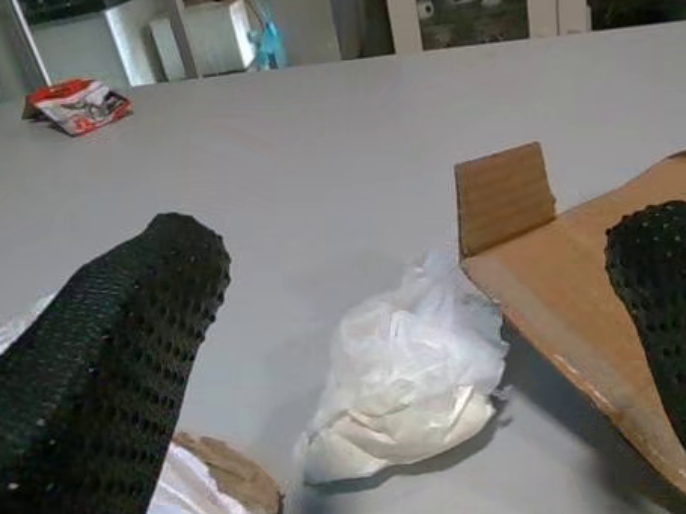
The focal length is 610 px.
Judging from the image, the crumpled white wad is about 6.8 centimetres long.
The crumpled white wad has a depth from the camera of 16.0 centimetres.
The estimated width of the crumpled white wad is 4.4 centimetres.
